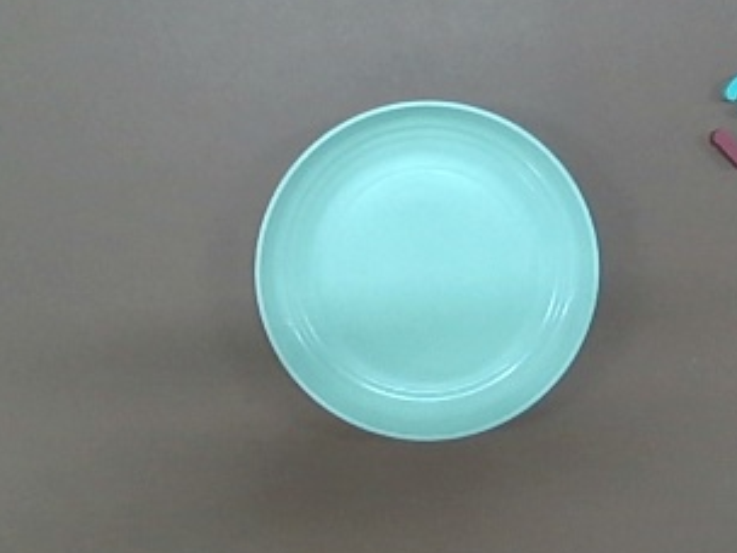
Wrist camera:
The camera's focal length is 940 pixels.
need width of the pale mint-green plate at 430,248
Reply in plain English.

About 7.7 in across.

If I'm looking through this camera, how far away is the pale mint-green plate at 430,248? Reply in plain English.

Around 21.9 in.

